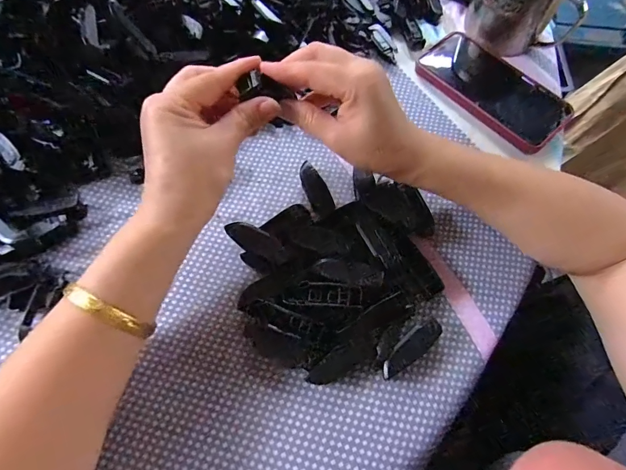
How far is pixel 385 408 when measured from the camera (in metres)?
0.27

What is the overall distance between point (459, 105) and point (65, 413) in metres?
0.39

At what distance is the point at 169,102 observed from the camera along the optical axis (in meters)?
0.23

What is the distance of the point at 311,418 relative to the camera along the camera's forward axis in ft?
0.90

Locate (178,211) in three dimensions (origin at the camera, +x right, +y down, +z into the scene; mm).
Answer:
(-79, -15, 235)

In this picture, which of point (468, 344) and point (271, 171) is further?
point (271, 171)

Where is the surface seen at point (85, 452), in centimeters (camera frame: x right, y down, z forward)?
(-12.6, 12.1, 24.0)

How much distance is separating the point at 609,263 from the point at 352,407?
0.21 m

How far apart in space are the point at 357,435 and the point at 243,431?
0.08m

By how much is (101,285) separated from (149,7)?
24.5 centimetres

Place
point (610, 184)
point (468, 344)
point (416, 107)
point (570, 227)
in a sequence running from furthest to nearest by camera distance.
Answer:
point (610, 184), point (416, 107), point (468, 344), point (570, 227)

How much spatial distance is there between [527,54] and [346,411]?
0.42m

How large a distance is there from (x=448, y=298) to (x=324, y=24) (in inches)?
11.91

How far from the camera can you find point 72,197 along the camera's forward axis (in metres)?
0.33

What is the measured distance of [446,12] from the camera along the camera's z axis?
0.42 metres

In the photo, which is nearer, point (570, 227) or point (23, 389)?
point (23, 389)

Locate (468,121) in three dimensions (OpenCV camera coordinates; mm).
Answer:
(159, -115, 356)

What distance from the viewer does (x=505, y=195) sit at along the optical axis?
264 mm

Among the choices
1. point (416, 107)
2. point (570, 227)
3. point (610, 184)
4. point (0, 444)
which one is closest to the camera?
point (0, 444)

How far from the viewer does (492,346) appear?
282 millimetres

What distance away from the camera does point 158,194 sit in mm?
231

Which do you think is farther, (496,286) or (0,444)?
(496,286)

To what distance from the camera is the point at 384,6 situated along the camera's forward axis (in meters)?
0.41
